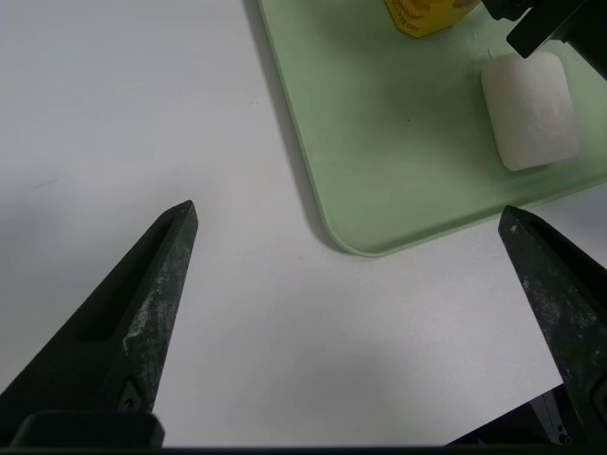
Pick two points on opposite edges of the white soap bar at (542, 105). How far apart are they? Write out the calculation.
True size ≈ 6.6 cm
Edges: (489, 119), (572, 98)
Size in the image = √((572 - 489)² + (119 - 98)²) = 86 px
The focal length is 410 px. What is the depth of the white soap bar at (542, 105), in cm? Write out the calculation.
Distance from the camera = focal length × true size / size in the image = 410 × 6.6 / 86 = 31.5 cm
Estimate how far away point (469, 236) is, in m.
0.303
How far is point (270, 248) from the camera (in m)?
0.258
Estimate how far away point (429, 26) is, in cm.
29.0
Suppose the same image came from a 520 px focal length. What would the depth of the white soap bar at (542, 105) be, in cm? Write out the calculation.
Distance from the camera = focal length × true size / size in the image = 520 × 6.6 / 86 = 39.9 cm
